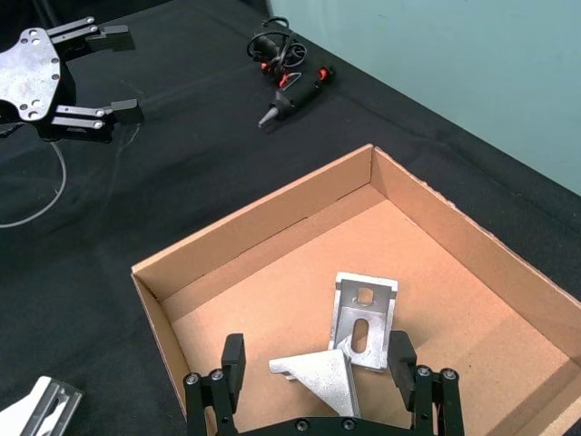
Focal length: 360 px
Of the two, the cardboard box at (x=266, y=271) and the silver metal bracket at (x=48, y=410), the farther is the cardboard box.
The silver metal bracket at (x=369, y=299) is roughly 3.5 cm across.
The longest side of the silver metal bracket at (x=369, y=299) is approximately 5.4 cm.
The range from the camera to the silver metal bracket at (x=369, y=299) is 22.4 cm.
